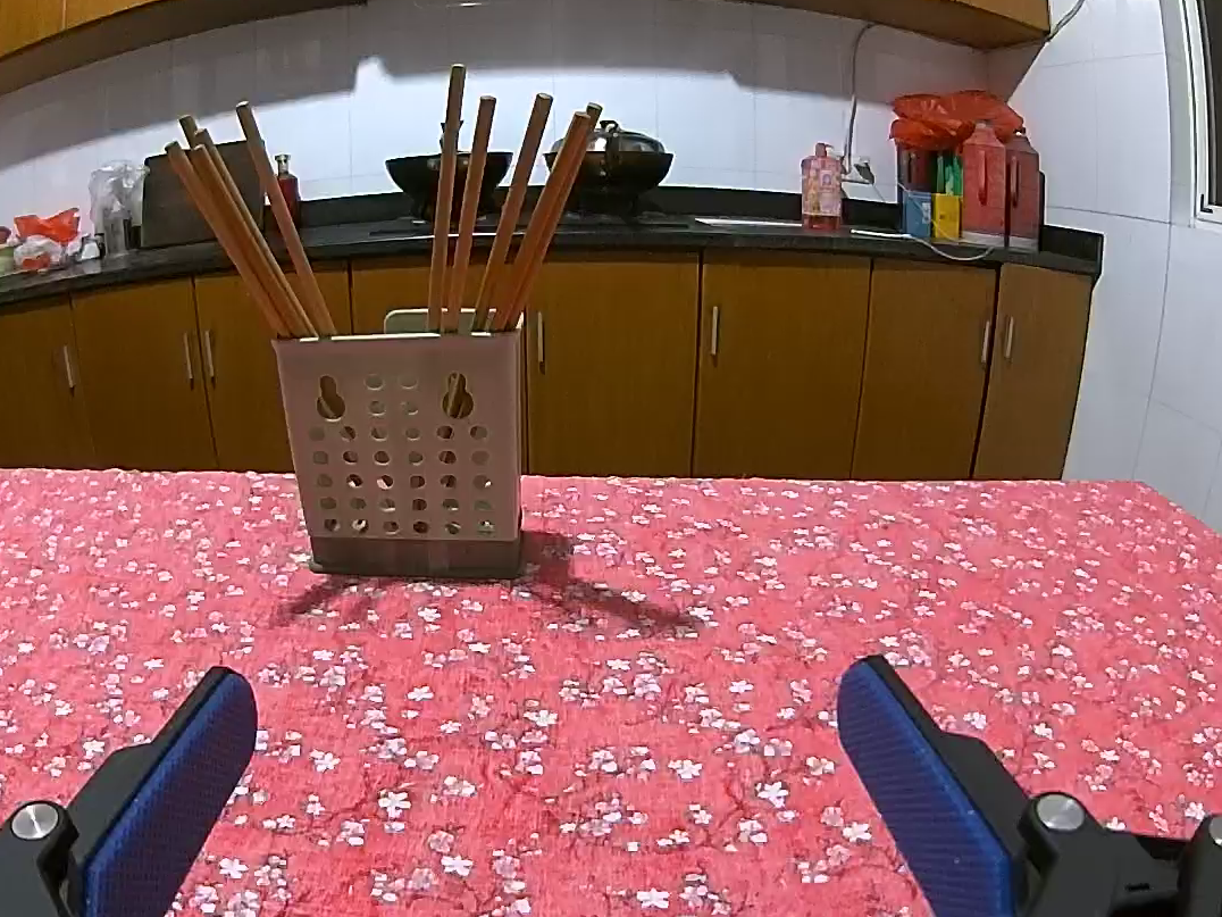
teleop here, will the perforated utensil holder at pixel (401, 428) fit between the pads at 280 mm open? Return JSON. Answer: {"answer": true}
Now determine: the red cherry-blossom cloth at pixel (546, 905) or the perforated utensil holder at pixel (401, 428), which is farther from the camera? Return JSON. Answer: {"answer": "perforated utensil holder"}
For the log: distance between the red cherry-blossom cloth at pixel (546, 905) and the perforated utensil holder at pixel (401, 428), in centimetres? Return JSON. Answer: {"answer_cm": 25.3}
